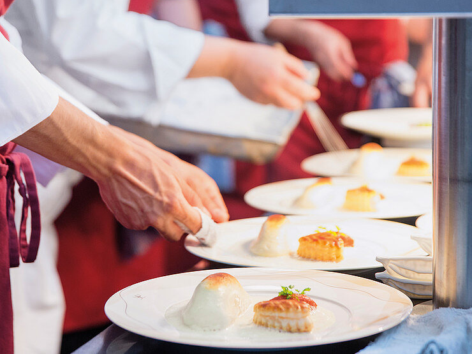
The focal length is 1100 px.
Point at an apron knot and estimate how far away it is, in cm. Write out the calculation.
Location: (29, 202)
Edge pixels: (19, 153), (25, 261)
Span in the image = sqrt((25 - 19)**2 + (261 - 153)**2) = 108 px
Real span ~ 14.2 cm
Depth = focal length * real span / span in the image = 1100 * 14.2 / 108 = 144.6 cm
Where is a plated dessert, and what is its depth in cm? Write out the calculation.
Location: (263, 307)
Edge pixels: (105, 310), (411, 307)
Span in the image = sqrt((411 - 105)**2 + (310 - 307)**2) = 306 px
Real span ~ 29.9 cm
Depth = focal length * real span / span in the image = 1100 * 29.9 / 306 = 107.5 cm
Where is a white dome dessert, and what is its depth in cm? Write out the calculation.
Location: (215, 303)
Edge pixels: (184, 323), (242, 286)
Span in the image = sqrt((242 - 184)**2 + (323 - 286)**2) = 69 px
Real span ~ 6.7 cm
Depth = focal length * real span / span in the image = 1100 * 6.7 / 69 = 106.8 cm
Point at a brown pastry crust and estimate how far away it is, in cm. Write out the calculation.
Location: (284, 316)
Edge pixels: (254, 310), (312, 320)
Span in the image = sqrt((312 - 254)**2 + (320 - 310)**2) = 59 px
Real span ~ 5.5 cm
Depth = focal length * real span / span in the image = 1100 * 5.5 / 59 = 102.5 cm
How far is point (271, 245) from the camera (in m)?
1.34
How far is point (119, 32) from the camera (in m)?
2.12
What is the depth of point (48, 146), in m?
1.31
